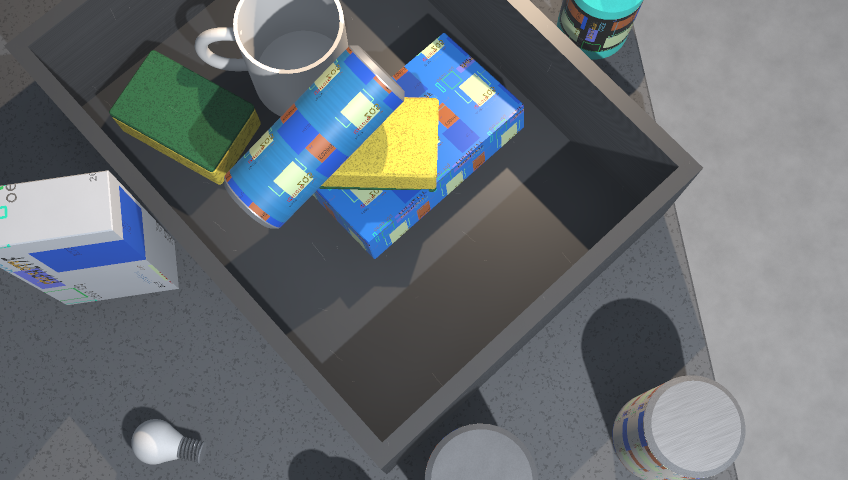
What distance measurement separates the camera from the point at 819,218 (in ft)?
5.527

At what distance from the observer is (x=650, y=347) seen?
0.799 metres

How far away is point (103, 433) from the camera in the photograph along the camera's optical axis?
0.782 m

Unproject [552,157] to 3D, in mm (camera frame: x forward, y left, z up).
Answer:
(834, -104, 67)

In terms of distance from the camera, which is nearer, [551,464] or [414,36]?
[551,464]

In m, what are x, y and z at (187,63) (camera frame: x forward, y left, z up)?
(0.854, 0.197, 0.147)

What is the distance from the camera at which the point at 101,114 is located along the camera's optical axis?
0.843 m

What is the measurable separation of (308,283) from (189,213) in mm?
112

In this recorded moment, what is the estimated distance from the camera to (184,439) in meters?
0.760

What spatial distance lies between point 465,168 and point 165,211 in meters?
0.234

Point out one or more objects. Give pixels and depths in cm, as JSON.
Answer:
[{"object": "bulb", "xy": [164, 444], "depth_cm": 75.1}, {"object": "can", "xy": [313, 138], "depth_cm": 69.0}]

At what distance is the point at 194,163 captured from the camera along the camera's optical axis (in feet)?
2.623

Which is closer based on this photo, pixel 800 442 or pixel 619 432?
pixel 619 432

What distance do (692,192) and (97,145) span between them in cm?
118.9

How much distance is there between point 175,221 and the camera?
0.699 meters

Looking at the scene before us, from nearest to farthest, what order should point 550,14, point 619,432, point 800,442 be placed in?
point 619,432
point 550,14
point 800,442

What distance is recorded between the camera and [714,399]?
66.8cm

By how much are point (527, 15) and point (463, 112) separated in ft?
0.313
